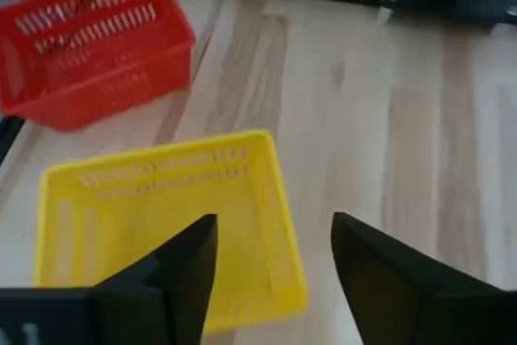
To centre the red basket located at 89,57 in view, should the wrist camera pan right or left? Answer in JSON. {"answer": "left"}
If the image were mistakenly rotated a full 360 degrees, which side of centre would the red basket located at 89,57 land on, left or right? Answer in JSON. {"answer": "left"}
